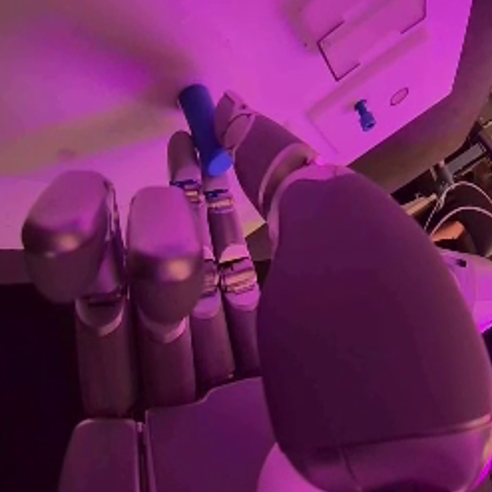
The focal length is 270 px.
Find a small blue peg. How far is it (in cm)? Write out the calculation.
Position in the image: (204, 130)
Opposite edges: (190, 87), (221, 175)
Span in the image = √((221 - 190)² + (175 - 87)²) = 93 px
True span ≈ 4.3 cm
Distance from the camera = focal length · true span / span in the image = 270 · 4.3 / 93 = 12.5 cm
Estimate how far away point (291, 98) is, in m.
0.188
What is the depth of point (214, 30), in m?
0.117
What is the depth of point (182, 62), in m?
0.123
